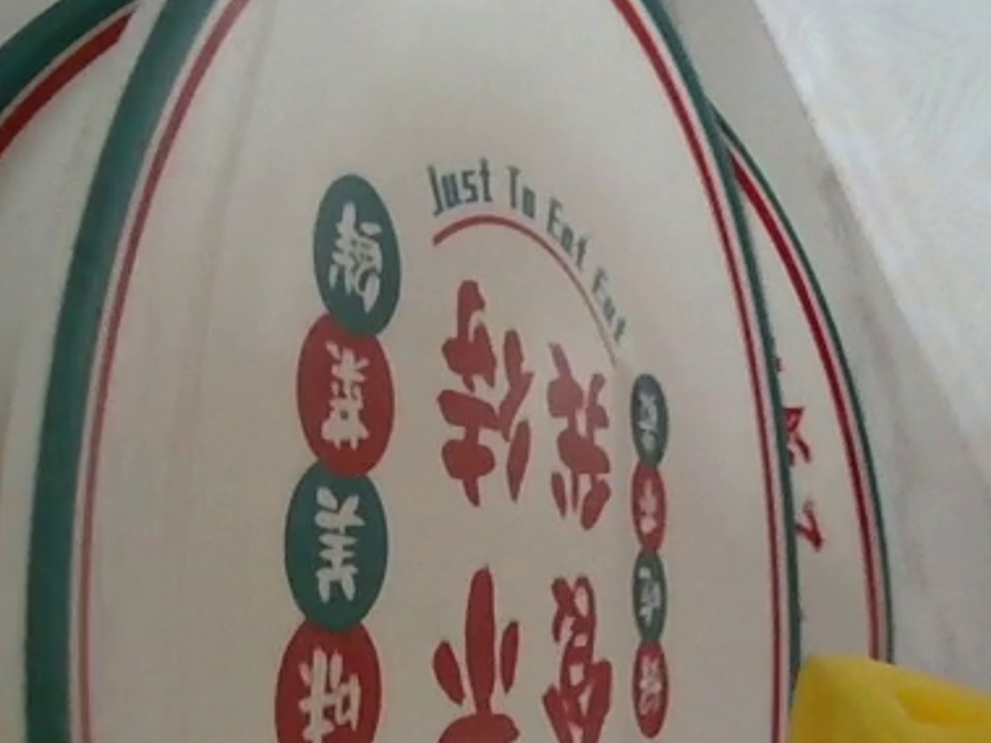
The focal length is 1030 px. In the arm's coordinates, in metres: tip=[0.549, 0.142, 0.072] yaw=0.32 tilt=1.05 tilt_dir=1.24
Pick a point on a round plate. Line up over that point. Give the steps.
Round plate: at (451, 362)
Where the gripper would land: (316, 690)
Gap right in the picture: about 0.018 m
Gap up in the picture: about 0.042 m
Picture right, in the arm's axes = (cos(yaw), sin(yaw)) = (cos(0.32), sin(0.32)) = (0.949, 0.315)
Picture up, in the arm's axes = (-sin(yaw), cos(yaw)) = (-0.315, 0.949)
Move = gap right * picture right + gap up * picture up = 0.018 * (0.949, 0.315) + 0.042 * (-0.315, 0.949) = (0.004, 0.046) m
Goal = tip + move = (0.549, 0.142) + (0.004, 0.046) = (0.553, 0.188) m
Length of the move = sqrt(0.004^2 + 0.046^2) = 0.046 m
Lined up to begin with (within 0.02 m)? 0.046 >= 0.02, so no
